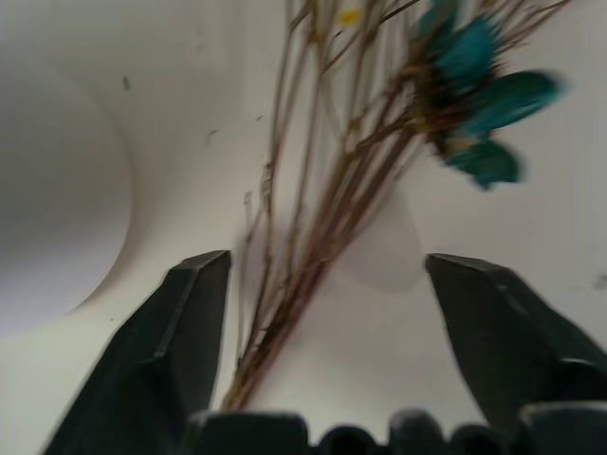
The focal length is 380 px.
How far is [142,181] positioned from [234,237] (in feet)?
0.111

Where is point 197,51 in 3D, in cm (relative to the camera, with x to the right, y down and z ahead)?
(-3.2, -5.7, 12.0)

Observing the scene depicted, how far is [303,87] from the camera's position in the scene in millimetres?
118

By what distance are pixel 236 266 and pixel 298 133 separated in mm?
46

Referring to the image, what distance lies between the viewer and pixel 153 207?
11.7 centimetres

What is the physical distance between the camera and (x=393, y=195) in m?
0.115

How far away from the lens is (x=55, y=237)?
9.7 cm

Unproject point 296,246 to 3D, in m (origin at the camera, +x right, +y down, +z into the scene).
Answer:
(-0.001, 0.006, 0.116)

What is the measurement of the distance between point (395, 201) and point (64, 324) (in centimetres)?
10.8

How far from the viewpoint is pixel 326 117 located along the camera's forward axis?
11.7 cm

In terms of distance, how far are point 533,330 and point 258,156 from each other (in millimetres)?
85

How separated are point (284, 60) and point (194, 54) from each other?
0.095ft

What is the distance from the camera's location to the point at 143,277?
115 millimetres

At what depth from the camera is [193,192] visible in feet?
0.384

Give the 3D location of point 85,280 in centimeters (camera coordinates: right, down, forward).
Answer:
(-6.4, 1.6, 11.2)

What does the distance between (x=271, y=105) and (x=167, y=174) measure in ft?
0.129

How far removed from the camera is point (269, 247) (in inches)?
4.56

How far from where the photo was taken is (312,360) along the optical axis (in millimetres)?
113
